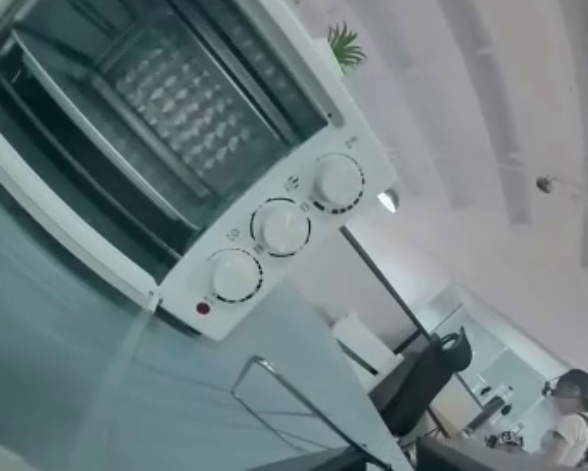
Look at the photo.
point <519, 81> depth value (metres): 2.08
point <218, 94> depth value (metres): 0.43
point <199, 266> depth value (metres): 0.24
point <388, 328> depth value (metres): 0.99
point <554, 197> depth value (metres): 2.26
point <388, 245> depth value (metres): 4.85
